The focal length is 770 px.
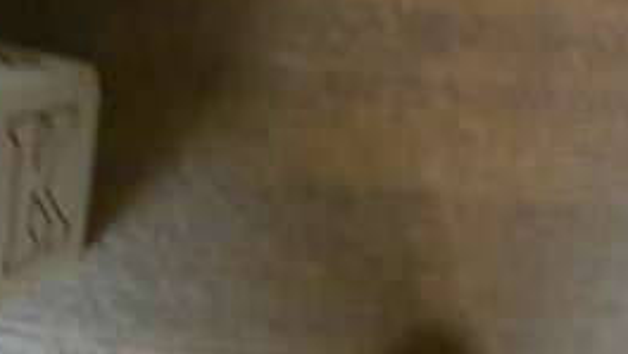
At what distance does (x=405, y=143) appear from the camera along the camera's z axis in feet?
0.36

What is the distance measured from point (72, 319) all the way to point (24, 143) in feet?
0.12

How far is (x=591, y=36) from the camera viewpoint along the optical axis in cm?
10.3

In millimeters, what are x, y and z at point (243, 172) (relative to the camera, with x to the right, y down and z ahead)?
(-10, 0, 115)

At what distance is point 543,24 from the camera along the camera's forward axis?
0.10m

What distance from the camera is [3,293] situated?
101 millimetres

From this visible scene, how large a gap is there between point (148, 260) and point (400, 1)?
54 mm

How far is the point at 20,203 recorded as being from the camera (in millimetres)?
100

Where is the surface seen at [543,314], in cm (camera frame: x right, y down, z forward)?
(3.5, 2.1, 11.1)

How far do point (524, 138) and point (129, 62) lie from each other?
0.06m

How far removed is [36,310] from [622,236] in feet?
0.30

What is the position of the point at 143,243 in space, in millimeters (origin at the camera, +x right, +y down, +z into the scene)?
(-25, 10, 120)

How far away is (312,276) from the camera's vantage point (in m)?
0.12

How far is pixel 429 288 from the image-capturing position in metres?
0.11

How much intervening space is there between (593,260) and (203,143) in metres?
0.06

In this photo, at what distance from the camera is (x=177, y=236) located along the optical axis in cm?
11.9

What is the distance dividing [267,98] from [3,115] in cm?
3.5

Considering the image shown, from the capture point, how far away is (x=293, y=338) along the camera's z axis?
0.12 metres
